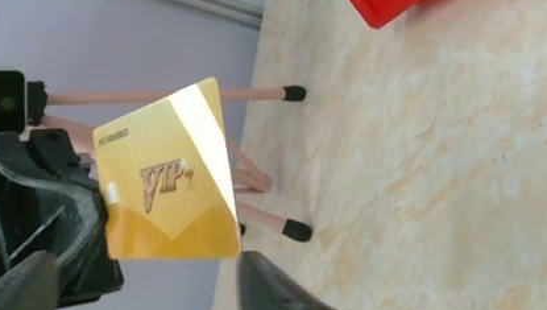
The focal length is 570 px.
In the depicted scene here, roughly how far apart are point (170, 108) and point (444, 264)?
25.9cm

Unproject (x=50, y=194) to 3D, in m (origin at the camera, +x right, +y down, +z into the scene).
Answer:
(-0.104, 0.018, 0.255)

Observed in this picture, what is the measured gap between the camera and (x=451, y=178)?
0.41 m

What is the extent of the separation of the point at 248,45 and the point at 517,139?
681 mm

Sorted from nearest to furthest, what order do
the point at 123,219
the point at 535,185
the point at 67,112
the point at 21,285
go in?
1. the point at 21,285
2. the point at 123,219
3. the point at 535,185
4. the point at 67,112

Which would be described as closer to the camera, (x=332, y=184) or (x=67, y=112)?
(x=332, y=184)

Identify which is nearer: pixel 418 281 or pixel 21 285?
pixel 21 285

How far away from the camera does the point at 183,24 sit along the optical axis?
962mm

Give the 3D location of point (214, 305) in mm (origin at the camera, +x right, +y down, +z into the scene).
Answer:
(-85, 213, 800)

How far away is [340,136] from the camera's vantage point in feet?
1.89

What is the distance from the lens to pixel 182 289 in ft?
2.79

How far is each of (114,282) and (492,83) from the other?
0.883 ft

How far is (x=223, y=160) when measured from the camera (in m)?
0.17

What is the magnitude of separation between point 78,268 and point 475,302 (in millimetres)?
232

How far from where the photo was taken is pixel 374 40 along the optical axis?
568 millimetres

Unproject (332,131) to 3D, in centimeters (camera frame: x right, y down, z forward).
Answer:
(5.6, -2.3, 59.6)

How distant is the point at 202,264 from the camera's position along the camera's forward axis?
2.857 ft

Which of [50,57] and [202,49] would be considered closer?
[50,57]

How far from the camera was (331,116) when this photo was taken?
2.007 ft

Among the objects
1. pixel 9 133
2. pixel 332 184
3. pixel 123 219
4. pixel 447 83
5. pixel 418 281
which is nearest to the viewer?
pixel 123 219

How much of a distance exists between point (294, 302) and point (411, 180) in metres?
0.36

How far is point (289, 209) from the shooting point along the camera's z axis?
0.65 m

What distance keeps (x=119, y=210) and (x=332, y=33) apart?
0.50 m
